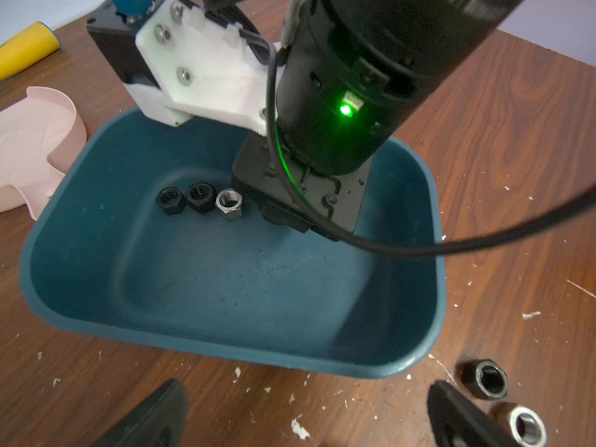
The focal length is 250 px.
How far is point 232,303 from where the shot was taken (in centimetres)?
19.7

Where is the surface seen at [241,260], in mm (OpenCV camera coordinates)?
(-48, 31, 214)

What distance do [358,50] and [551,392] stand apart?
0.258m

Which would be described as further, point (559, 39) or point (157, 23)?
point (559, 39)

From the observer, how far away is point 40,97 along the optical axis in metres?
0.296

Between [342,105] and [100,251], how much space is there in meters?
0.200

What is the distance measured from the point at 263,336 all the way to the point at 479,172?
273mm

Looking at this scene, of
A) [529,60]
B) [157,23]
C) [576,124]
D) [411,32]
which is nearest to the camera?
[411,32]

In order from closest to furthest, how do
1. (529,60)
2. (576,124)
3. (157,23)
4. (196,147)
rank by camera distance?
(157,23) < (196,147) < (576,124) < (529,60)

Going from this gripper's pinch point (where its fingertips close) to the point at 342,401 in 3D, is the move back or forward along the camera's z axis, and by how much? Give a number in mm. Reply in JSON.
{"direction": "forward", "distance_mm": 77}

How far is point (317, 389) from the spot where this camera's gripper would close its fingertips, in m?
0.097

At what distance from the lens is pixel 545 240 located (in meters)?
0.236

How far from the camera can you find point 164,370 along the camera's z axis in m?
0.175

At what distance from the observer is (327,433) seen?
0.160 metres

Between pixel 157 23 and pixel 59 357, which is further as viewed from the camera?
pixel 59 357

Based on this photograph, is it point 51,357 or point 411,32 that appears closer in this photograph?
point 411,32

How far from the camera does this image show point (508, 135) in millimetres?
303

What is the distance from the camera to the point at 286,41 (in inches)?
4.51

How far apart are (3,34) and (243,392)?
51.7 centimetres

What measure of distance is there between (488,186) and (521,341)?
145 millimetres

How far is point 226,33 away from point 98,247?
0.164 m

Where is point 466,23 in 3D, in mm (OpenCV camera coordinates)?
(41, -45, 64)

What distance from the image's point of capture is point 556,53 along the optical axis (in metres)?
0.392

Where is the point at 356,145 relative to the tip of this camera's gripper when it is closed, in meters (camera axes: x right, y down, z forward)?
(0.022, -0.088, 0.017)

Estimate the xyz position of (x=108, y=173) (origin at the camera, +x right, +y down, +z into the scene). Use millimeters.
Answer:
(-144, -35, 198)

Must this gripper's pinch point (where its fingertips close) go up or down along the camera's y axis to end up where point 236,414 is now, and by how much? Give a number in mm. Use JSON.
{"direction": "down", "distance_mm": 65}

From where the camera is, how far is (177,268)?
0.688ft
